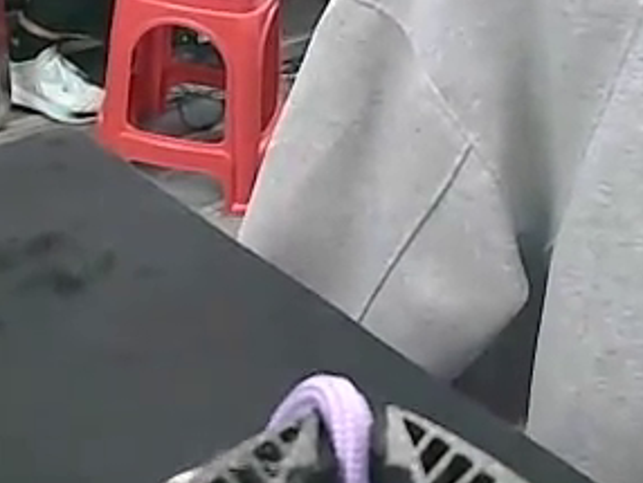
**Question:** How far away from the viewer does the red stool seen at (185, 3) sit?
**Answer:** 1.827 m

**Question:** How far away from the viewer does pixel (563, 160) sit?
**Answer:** 0.679 m

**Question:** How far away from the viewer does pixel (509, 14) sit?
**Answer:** 0.651 m

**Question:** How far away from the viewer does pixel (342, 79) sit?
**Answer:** 0.739 m

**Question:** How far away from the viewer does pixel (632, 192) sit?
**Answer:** 0.621 m

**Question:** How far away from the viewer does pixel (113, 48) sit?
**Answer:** 1.913 m

